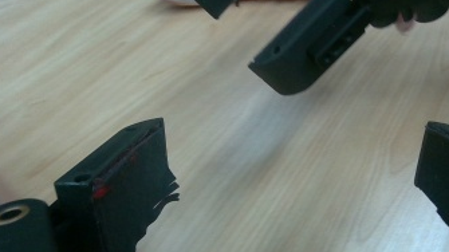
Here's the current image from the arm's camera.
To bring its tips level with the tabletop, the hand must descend 0.10 meters.
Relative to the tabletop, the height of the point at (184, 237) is 0.00 meters.
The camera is 0.20 meters above the tabletop.
